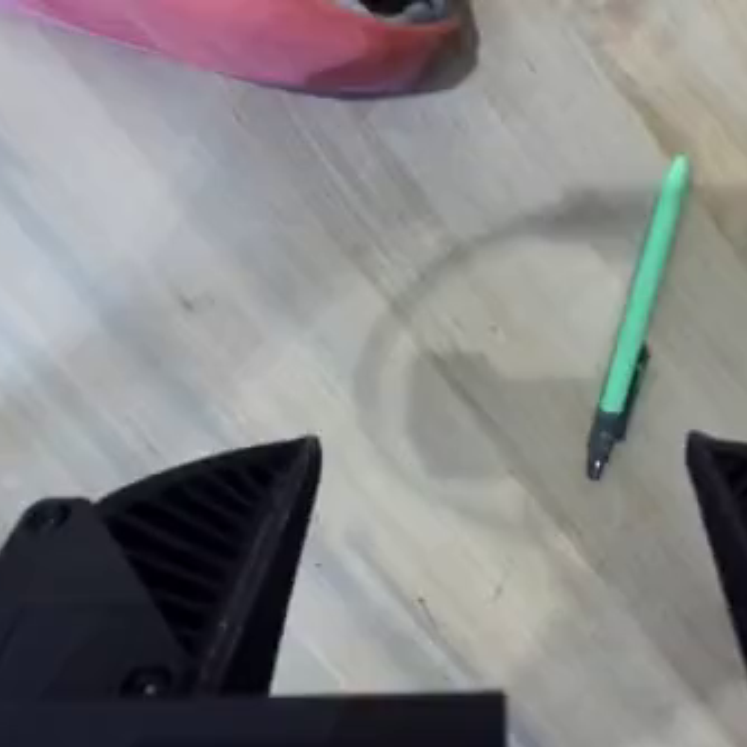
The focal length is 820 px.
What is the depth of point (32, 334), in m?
0.390
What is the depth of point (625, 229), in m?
0.353
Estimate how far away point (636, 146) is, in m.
0.344
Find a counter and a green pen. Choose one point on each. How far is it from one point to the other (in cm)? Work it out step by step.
Counter: pixel (103, 267), depth ~ 37.9 cm
Green pen: pixel (636, 314), depth ~ 35.3 cm
Difference in the image plane ~ 24.3 cm
Depth difference = 37.9 - 35.3 = 2.6 cm
Distance = sqrt(difference in the image plane**2 + depth difference**2) = sqrt(24.3**2 + 2.6**2) = 24.4 cm
